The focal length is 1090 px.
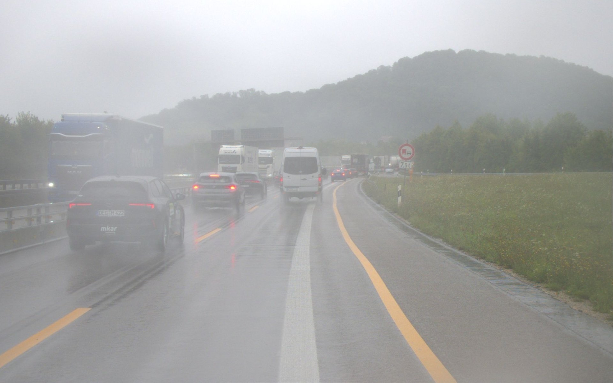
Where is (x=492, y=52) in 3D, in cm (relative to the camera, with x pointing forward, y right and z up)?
(4725, 812, 580)

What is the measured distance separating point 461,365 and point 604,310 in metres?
4.62

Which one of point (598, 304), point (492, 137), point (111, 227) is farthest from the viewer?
point (492, 137)

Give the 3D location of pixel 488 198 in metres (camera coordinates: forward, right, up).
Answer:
(47.62, 8.01, -0.45)

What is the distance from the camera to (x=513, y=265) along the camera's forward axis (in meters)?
18.4

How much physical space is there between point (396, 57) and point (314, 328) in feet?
124

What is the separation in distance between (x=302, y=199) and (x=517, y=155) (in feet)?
31.2

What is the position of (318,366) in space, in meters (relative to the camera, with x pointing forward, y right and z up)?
(8.53, 0.11, -1.39)

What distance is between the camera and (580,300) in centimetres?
1379

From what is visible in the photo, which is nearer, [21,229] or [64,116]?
[21,229]

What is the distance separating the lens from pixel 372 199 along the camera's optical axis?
4810 cm

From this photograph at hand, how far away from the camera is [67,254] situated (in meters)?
19.1

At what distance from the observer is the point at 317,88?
48.1 meters

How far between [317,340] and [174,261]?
29.9 ft

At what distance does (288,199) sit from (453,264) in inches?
306

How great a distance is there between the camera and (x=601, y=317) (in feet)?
40.6

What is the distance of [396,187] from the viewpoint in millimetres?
48117

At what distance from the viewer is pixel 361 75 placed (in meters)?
47.9

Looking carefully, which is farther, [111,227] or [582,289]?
[111,227]

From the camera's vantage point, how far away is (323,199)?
4826 centimetres

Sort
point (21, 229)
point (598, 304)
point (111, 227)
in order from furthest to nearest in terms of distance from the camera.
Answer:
1. point (21, 229)
2. point (111, 227)
3. point (598, 304)

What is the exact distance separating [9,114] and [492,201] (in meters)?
21.3

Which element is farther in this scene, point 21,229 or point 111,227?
point 21,229
